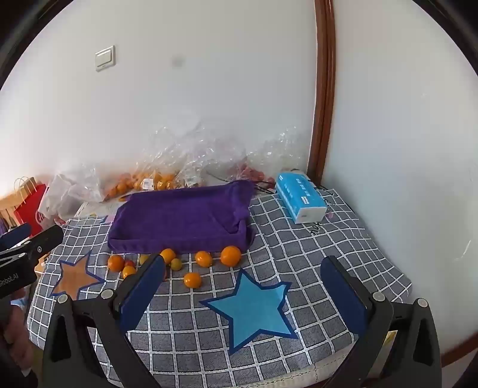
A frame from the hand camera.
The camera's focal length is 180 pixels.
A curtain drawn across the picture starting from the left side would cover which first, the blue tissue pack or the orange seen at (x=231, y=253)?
the orange
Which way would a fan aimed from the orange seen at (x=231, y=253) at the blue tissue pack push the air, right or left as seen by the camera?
right
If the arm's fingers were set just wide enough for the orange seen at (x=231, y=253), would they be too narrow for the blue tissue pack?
yes
